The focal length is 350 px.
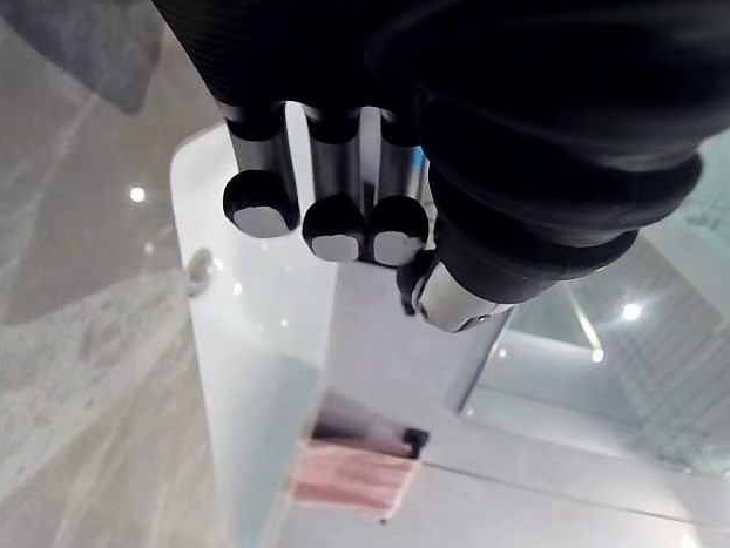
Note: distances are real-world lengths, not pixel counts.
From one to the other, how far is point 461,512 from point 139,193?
108.4cm

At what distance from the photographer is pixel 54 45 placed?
0.224 ft

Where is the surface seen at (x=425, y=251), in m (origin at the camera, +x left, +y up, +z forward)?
(-0.020, 0.007, 0.112)

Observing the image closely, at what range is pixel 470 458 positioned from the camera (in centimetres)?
80.9

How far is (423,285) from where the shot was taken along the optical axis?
0.112 meters

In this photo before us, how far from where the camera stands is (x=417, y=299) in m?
0.120

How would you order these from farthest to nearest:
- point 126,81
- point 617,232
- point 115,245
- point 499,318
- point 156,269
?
point 499,318 > point 156,269 > point 115,245 > point 126,81 > point 617,232

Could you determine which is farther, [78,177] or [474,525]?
[474,525]

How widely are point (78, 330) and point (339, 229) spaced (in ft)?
0.262

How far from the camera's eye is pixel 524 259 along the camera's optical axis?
0.065 meters

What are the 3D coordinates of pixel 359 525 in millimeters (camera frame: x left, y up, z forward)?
(15, -745, 1013)

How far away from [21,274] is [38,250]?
0.014m

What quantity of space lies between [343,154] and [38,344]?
9.1cm

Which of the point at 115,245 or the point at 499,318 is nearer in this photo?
the point at 115,245

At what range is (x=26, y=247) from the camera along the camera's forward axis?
0.087 meters

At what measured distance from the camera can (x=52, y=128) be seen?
0.078 metres

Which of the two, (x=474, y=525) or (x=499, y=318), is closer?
(x=499, y=318)

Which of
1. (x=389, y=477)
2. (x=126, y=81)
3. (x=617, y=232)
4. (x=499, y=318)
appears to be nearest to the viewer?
(x=617, y=232)

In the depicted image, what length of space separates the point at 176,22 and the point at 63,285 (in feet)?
0.417

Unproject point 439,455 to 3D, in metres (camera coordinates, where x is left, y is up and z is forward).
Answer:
(-0.178, -0.434, 0.816)

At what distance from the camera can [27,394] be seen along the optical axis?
0.264ft

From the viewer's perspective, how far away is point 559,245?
6.3cm

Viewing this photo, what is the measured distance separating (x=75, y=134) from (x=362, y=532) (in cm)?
125.6
